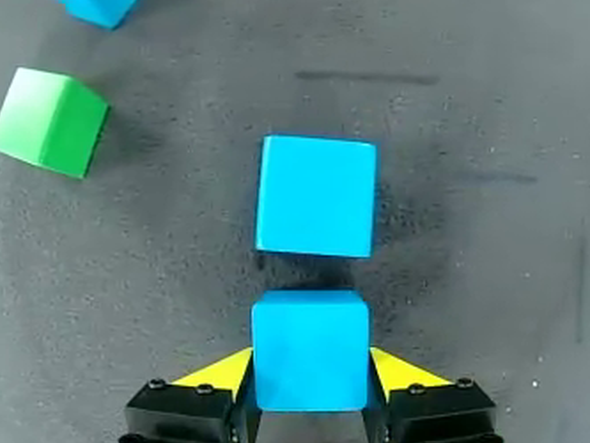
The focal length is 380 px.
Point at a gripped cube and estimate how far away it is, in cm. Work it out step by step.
Location: (310, 353)
Endpoints: (252, 350), (369, 350)
Apparent span = 369 - 252 = 117 px
Real span ≈ 2.9 cm
Depth = focal length × real span / apparent span = 380 × 2.9 / 117 = 9.4 cm
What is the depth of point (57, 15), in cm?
12.1
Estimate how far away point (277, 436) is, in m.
0.119
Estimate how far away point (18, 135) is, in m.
0.089
